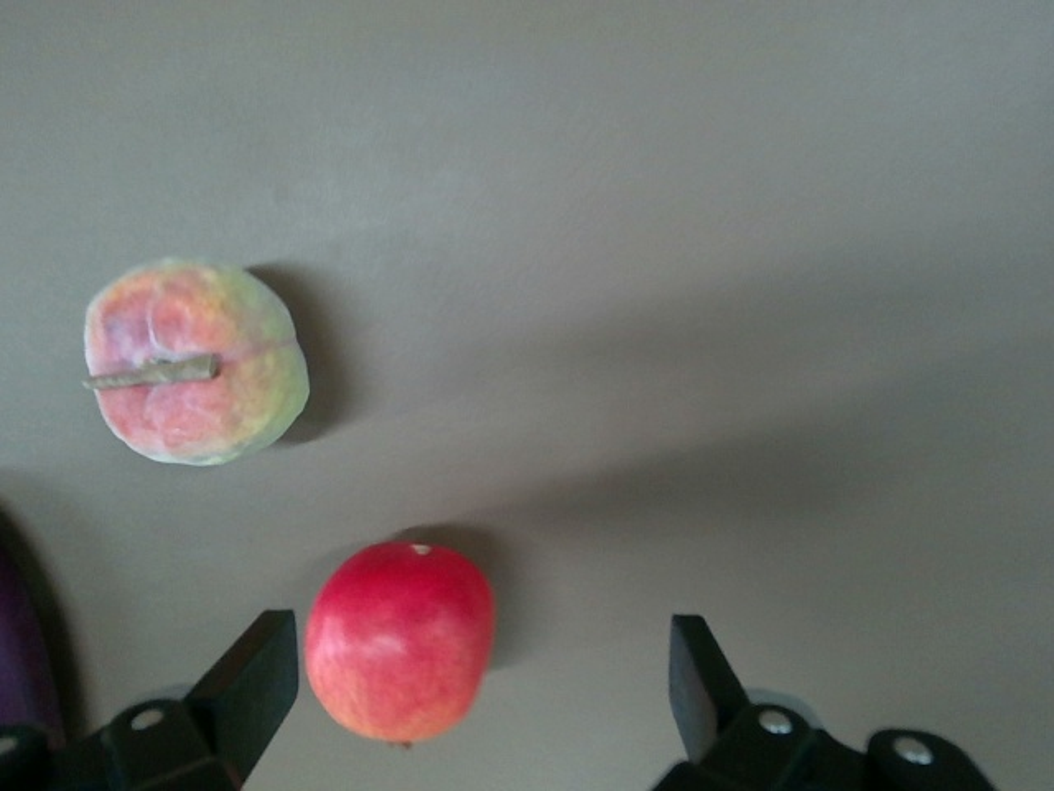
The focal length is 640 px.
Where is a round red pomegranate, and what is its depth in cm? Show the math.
Position in the image: (401, 625)
Opposite edges: (378, 739), (417, 544)
Size in the image = √((417 − 378)² + (739 − 544)²) = 199 px
Physical size ≈ 7.4 cm
Depth = focal length × physical size ÷ size in the image = 640 × 7.4 ÷ 199 = 23.8 cm
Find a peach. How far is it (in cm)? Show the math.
Position in the image: (173, 312)
Opposite edges: (158, 263), (225, 462)
Size in the image = √((225 − 158)² + (462 − 263)²) = 210 px
Physical size ≈ 7.4 cm
Depth = focal length × physical size ÷ size in the image = 640 × 7.4 ÷ 210 = 22.6 cm
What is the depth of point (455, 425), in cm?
28.5
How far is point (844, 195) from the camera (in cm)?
26.0
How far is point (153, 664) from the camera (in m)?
0.316
